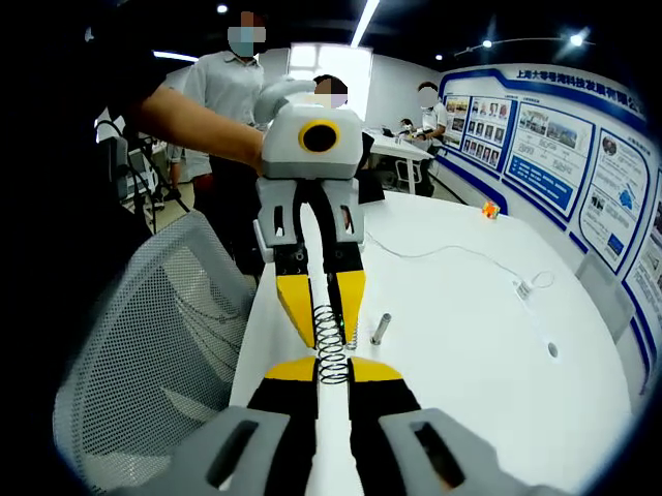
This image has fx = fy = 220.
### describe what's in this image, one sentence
Two grippers with yellow-tipped jaws hold a coil spring over a white table, with a few people and blue-and-white wall panels in the background.

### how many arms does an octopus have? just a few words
Eight arms

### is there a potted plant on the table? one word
No

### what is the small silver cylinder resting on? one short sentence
It's on the white table.

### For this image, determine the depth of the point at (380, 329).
Estimated at 26.5 cm.

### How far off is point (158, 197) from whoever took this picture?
It's about 209.8 cm away.

